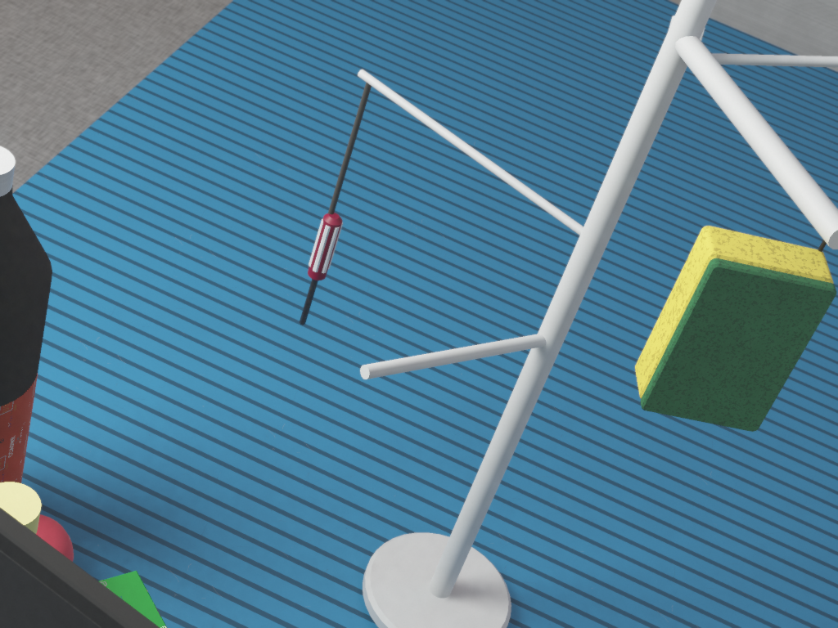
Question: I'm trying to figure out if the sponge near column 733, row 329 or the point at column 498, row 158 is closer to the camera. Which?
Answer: the sponge near column 733, row 329

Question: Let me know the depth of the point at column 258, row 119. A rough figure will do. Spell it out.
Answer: one thousand four hundred ninety-three millimetres

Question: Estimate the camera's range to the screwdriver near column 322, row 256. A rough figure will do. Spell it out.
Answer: one thousand seven millimetres

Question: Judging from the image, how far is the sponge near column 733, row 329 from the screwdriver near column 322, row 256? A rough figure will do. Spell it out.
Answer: three hundred ninety-three millimetres

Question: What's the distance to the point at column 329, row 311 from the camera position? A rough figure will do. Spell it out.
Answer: one thousand three hundred two millimetres

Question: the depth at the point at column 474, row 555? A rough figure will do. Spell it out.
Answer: one thousand one hundred fourteen millimetres

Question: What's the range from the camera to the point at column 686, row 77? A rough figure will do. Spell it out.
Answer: one thousand eight hundred eight millimetres

